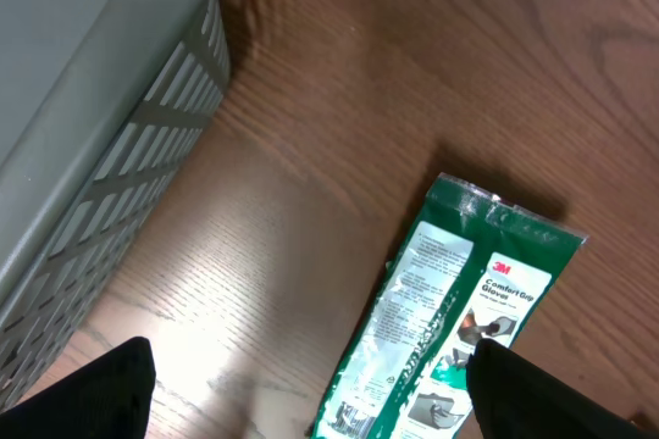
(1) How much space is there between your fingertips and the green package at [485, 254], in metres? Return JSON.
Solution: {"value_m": 0.291}
